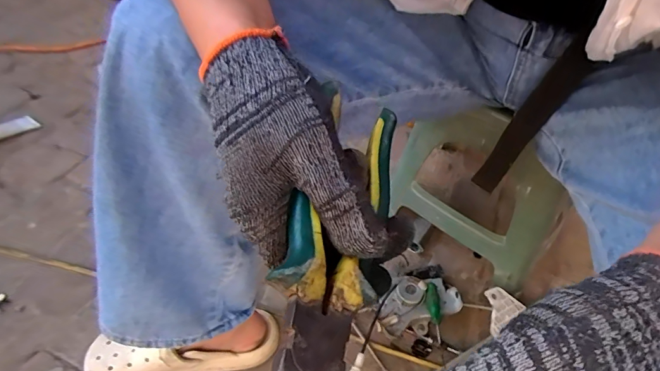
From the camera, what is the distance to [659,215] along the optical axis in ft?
0.818

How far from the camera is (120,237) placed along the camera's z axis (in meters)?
0.401

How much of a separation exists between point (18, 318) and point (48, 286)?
0.057 meters

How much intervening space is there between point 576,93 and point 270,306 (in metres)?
0.542

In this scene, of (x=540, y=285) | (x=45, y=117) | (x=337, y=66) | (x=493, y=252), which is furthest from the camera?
(x=45, y=117)

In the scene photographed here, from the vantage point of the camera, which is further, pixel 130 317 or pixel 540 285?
pixel 540 285

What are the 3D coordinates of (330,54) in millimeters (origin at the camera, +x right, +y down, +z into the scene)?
(2, -116, 364)

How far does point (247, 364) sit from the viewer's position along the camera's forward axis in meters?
0.610

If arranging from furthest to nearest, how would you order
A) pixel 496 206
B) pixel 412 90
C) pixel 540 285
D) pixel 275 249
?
pixel 496 206 > pixel 540 285 > pixel 412 90 > pixel 275 249

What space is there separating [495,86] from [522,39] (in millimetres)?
78

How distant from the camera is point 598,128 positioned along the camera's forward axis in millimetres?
352

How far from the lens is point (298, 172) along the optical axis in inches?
7.47

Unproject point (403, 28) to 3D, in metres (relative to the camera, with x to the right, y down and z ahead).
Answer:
(0.074, -0.154, 0.398)

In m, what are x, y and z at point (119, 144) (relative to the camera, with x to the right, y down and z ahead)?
(-0.175, -0.034, 0.365)

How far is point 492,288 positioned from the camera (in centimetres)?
65.3

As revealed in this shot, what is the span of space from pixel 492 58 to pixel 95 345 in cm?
63.4

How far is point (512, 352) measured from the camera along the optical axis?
14.6 cm

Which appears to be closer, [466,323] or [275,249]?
[275,249]

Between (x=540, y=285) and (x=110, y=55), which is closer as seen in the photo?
(x=110, y=55)

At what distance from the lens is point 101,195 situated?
387mm

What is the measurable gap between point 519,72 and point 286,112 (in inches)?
12.94

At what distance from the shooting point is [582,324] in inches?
5.65
